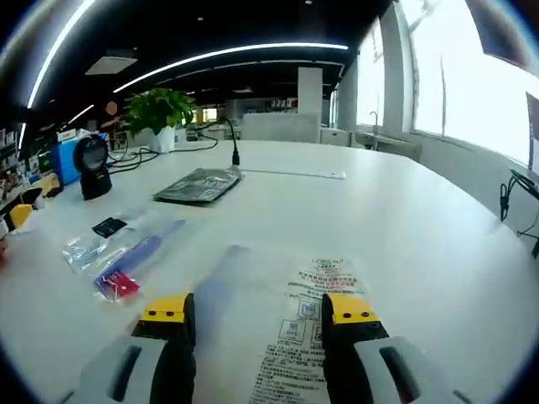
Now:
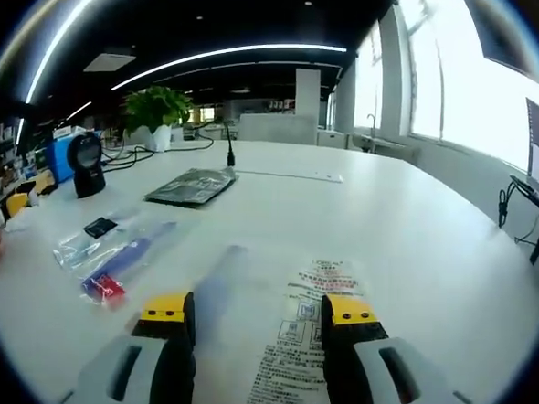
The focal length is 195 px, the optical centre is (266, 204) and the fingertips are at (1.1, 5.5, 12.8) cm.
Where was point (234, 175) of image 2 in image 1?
[239, 174]
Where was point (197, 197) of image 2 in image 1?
[205, 196]
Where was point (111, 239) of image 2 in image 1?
[121, 238]
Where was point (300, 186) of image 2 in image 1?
[304, 183]
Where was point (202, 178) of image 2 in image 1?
[208, 177]
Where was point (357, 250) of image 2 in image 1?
[358, 248]
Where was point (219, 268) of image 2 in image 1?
[220, 268]
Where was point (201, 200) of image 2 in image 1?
[209, 198]
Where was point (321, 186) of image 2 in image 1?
[324, 184]
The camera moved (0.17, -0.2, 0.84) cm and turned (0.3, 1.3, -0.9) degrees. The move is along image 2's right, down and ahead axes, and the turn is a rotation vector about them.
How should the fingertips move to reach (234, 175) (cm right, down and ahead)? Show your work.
In image 1: (239, 174)
Lens distortion: small
Corrected for the turn = (239, 174) rotated by (-0.3, -1.3, 0.9) degrees = (235, 174)
Parallax in x = 235 − 234 = 1 px, too small to triangulate
Estimated depth ≈ 35.3 cm
Right of the camera = (x − centre x) × depth ÷ focal length = (234 − 266) × 35.3 ÷ 195 = -5.8 cm
Down from the camera = (y − centre y) × depth ÷ focal length = (175 − 204) × 35.3 ÷ 195 = -5.2 cm
From the fingertips = (right, down, depth) − fingertips = (-5.8, -5.2, 35.3) − (1.1, 5.5, 12.8) = (-6.9, -10.7, 22.5) cm
If I closed now, would that point be between the fingertips? no
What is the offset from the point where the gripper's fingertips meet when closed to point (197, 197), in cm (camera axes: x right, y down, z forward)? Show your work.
In image 1: (205, 196)
Lens distortion: small
Corrected for the turn = (205, 196) rotated by (-0.3, -1.3, 0.9) degrees = (200, 196)
Parallax in x = 200 − 197 = 3 px, too small to triangulate
Estimated depth ≈ 26.3 cm
Right of the camera ≈ -9.7 cm
Down from the camera ≈ -1.0 cm
From the fingertips = (right, down, depth) − fingertips = (-9.7, -1.0, 26.3) − (1.1, 5.5, 12.8) = (-10.8, -6.5, 13.5) cm
If I closed now, would that point be between the fingertips? no
